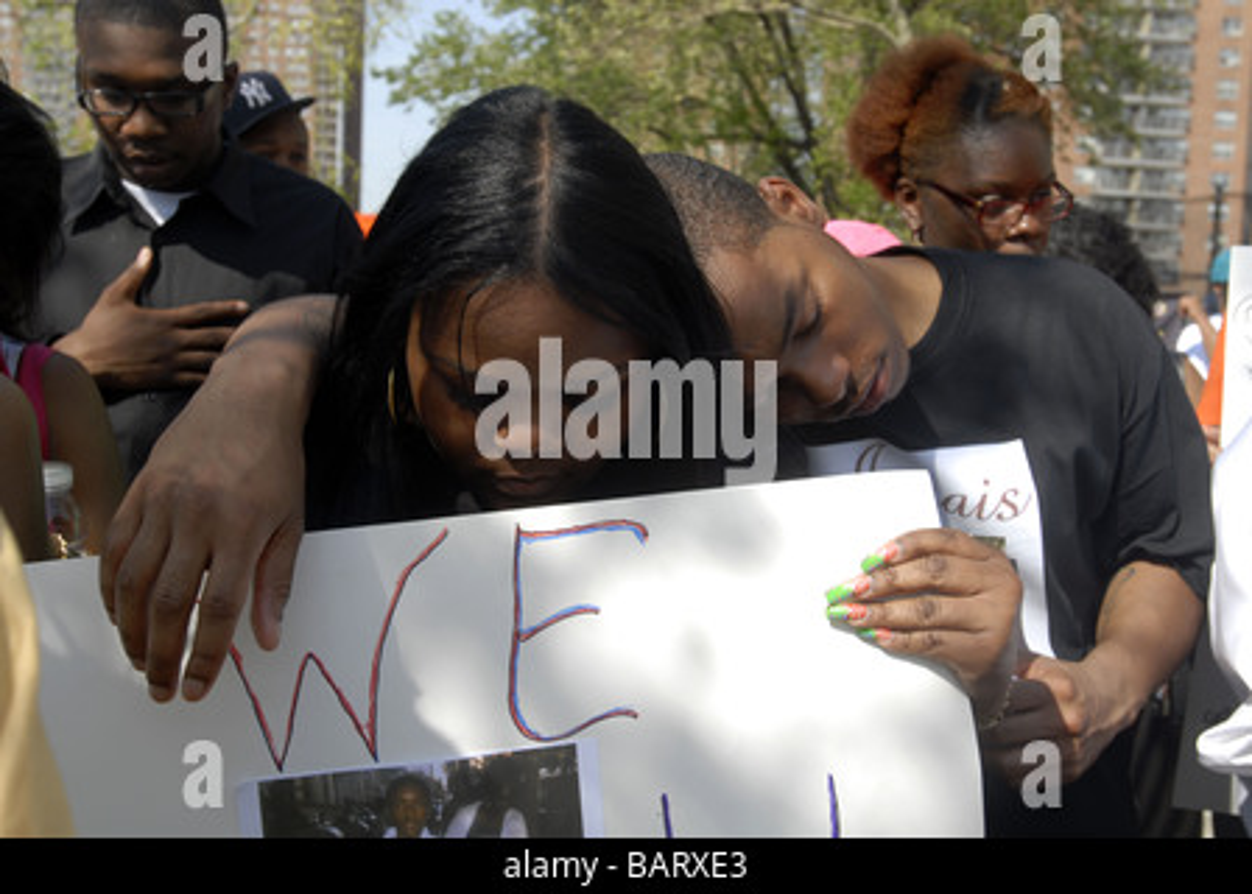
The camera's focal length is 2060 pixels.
Out of the man wearing baseball cap at pixel [269, 121] and the small photo on sign at pixel [434, 800], which one is the farther away? Tell me briefly.
The man wearing baseball cap lies farther out.

What's the length of the vector from the black t-shirt at pixel [1066, 434] to the white protest sign at pixel [551, 666]? Tell me briefly.
Straight line: 0.4 m.

